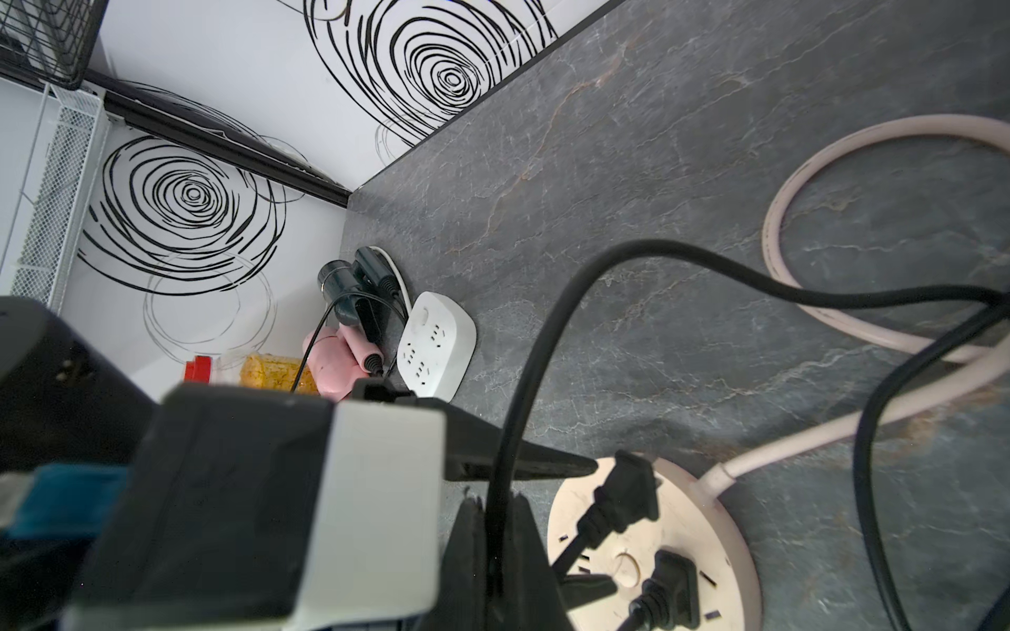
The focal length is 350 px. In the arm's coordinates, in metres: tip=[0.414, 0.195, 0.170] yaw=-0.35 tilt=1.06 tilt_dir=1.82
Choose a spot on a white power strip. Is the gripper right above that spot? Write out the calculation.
White power strip: pixel (434, 344)
Spot straight below the gripper: (496, 515)
Gap right in the image ≈ -0.220 m
Gap up in the image ≈ 0.109 m
Image right, in the arm's axes = (cos(yaw), sin(yaw)) = (cos(-0.35), sin(-0.35)) = (0.939, -0.343)
Image up, in the arm's axes = (-sin(yaw), cos(yaw)) = (0.343, 0.939)
Move = gap right × image right + gap up × image up = -0.220 × (0.939, -0.343) + 0.109 × (0.343, 0.939) = (-0.169, 0.178) m
Goal = tip + move = (0.414, 0.195) + (-0.169, 0.178) = (0.245, 0.373) m
Distance to move = √((-0.169)² + 0.178²) = 0.245 m
Lined up (within 0.02 m)? 0.245 ≥ 0.02, so no
